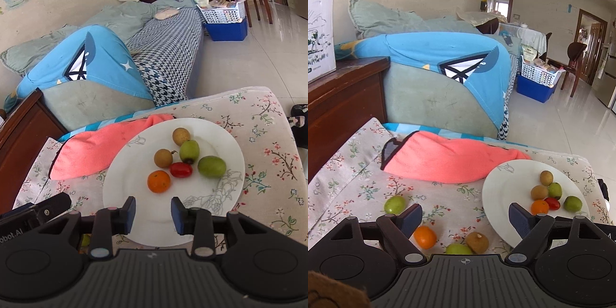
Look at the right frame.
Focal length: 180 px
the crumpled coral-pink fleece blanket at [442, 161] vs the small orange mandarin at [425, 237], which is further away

the crumpled coral-pink fleece blanket

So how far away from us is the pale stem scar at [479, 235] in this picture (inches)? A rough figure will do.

roughly 8 inches

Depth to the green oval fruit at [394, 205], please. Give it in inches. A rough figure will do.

roughly 9 inches

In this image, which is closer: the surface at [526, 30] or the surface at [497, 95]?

the surface at [497, 95]

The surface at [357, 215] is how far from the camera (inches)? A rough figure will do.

roughly 9 inches

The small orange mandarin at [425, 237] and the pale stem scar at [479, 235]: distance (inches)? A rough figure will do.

roughly 3 inches

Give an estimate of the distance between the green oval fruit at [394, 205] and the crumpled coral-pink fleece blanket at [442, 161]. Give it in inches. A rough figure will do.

roughly 5 inches

